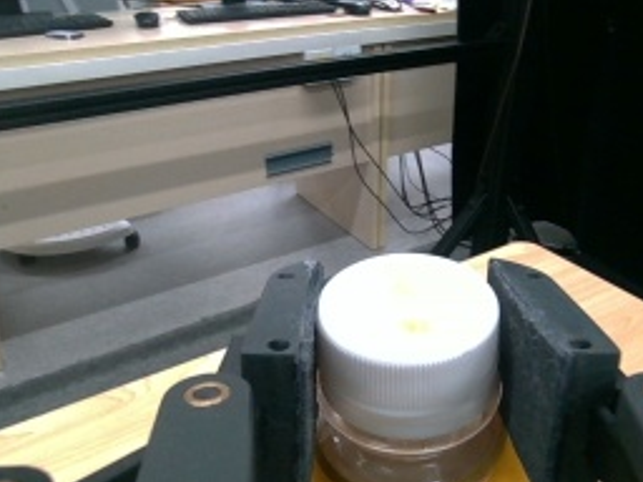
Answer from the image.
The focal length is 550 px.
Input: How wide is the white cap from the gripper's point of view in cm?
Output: 2.7cm.
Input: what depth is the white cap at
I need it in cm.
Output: 9.0cm.
